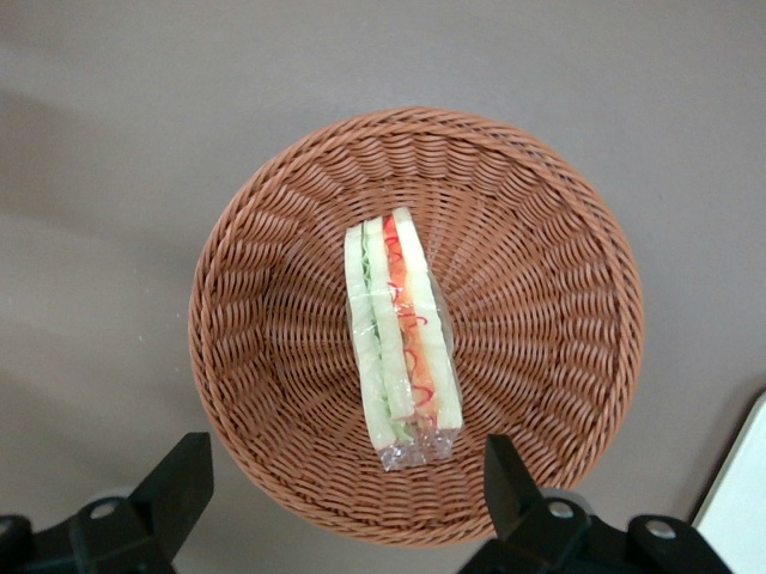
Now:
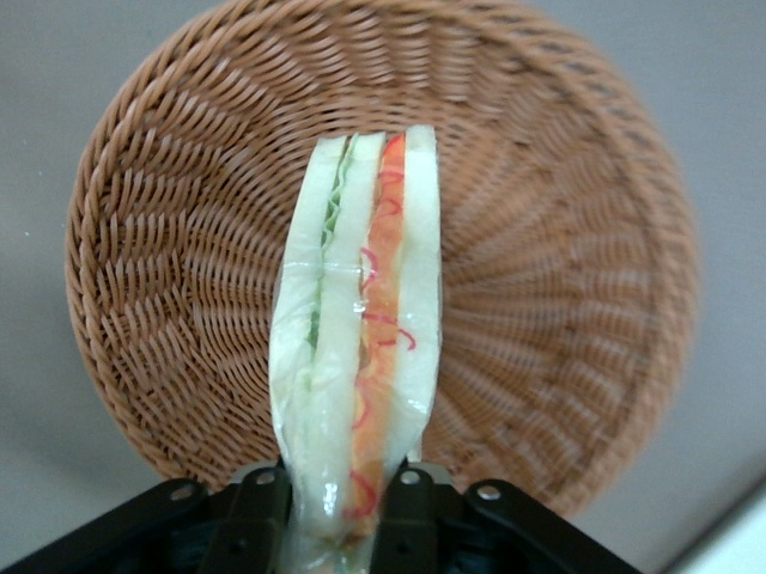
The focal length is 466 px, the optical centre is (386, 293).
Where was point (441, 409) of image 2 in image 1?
[483, 405]
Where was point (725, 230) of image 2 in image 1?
[651, 223]
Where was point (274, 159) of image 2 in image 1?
[321, 244]
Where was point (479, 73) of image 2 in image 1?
[450, 159]
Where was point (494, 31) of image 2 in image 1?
[456, 134]
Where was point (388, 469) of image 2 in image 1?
moved
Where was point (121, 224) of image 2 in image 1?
[224, 311]
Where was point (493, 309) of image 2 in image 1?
[500, 316]
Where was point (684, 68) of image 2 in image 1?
[587, 124]
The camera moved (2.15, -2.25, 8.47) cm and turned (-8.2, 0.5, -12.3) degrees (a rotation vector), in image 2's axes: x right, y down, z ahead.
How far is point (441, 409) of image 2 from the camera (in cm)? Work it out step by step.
Match in image 1: (483, 405)
Lens distortion: small
Without the rotation = (483, 405) rotated by (8.2, -0.5, 12.3) degrees = (458, 354)
Shift in y = 354 − 409 = -55 px
Pixels from centre = 354 − 293 = 61 px
Depth = (focal length × move down − pixels from centre × move ahead) / shift = (466 × (-2.25) − 61 × 8.47) / (-55) = (-1048.5 − 516.67) / (-55) = -1565.17 / (-55) = 28.5 cm
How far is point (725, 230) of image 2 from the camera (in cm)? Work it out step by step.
Match in image 1: (651, 223)
Lens distortion: small
Without the rotation = (651, 223) rotated by (8.2, -0.5, 12.3) degrees = (668, 214)
Shift in x = 668 − 725 = -57 px
Pixels from centre = 668 − 386 = 282 px
Depth = (focal length × move right − pixels from centre × move ahead) / shift = (466 × 2.15 − 282 × 8.47) / (-57) = (1001.9 − 2388.54) / (-57) = -1386.64 / (-57) = 24.3 cm
